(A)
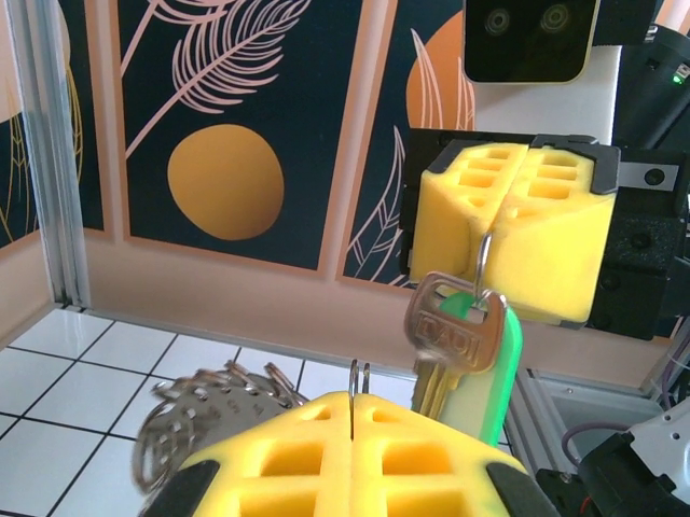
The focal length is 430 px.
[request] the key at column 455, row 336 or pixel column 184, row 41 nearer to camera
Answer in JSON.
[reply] {"value": "key at column 455, row 336"}
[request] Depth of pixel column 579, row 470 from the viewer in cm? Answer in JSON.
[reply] {"value_cm": 43.6}
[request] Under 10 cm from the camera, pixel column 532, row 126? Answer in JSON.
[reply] {"value": false}
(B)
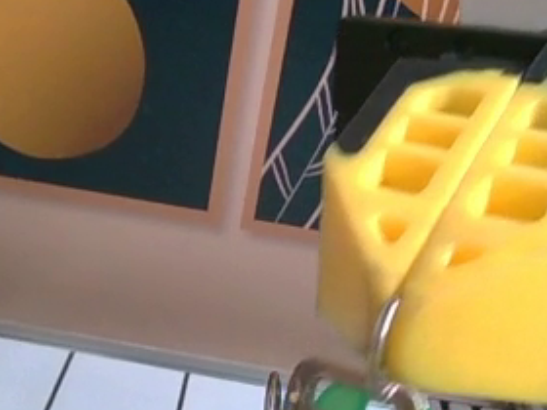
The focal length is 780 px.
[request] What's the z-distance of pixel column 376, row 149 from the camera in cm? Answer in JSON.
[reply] {"value_cm": 13.6}
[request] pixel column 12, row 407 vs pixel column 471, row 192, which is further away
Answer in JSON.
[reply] {"value": "pixel column 12, row 407"}
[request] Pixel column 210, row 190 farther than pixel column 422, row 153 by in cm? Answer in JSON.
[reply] {"value_cm": 54.8}
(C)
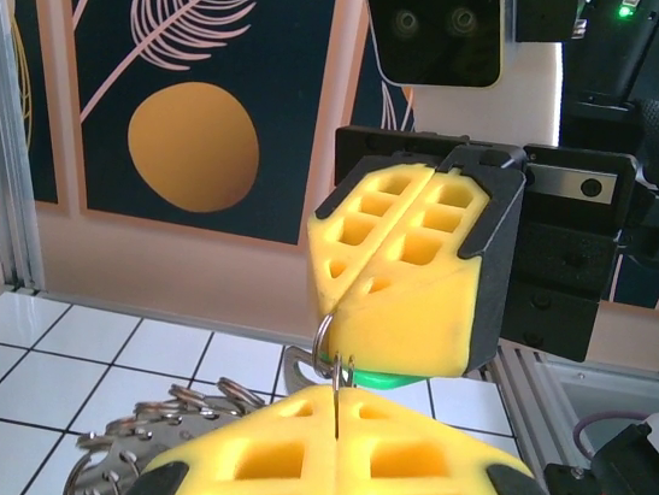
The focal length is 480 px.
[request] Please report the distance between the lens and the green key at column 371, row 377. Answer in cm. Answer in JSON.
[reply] {"value_cm": 11.8}
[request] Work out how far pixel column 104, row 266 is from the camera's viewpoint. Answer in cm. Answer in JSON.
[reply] {"value_cm": 72.5}
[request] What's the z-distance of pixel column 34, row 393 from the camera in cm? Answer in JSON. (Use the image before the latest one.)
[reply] {"value_cm": 60.9}
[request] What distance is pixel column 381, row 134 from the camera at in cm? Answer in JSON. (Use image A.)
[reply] {"value_cm": 58.9}
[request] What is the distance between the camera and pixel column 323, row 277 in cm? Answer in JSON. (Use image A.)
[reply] {"value_cm": 69.5}
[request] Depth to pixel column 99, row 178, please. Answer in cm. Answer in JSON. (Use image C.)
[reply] {"value_cm": 65.7}
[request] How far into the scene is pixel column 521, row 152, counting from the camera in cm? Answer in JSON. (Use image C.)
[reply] {"value_cm": 14.9}
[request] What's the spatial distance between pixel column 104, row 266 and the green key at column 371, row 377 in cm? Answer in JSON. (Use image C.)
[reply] {"value_cm": 70.4}
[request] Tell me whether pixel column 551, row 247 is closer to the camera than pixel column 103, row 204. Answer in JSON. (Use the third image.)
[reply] {"value": true}
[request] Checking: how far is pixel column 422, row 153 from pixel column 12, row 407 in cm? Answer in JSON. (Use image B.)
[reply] {"value_cm": 53.8}
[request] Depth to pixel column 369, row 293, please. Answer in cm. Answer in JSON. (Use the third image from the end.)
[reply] {"value_cm": 70.2}
